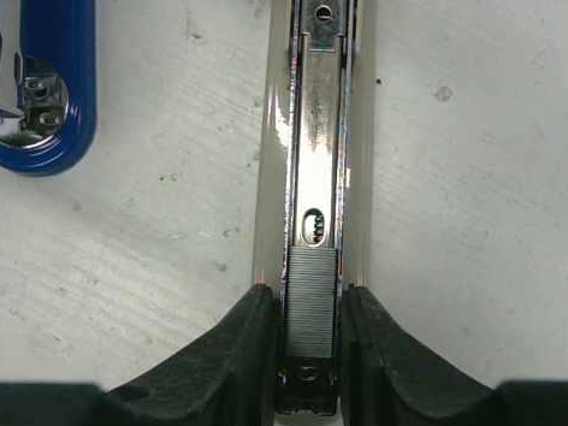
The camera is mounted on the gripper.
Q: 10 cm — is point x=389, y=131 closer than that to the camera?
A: No
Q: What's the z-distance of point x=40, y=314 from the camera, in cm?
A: Depth: 17.1 cm.
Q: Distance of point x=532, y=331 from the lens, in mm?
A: Depth: 159 mm.
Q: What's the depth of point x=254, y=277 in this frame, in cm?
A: It's about 16.5 cm away.
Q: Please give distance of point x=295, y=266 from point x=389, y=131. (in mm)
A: It's about 57 mm.
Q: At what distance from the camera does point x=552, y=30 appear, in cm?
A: 16.3 cm.
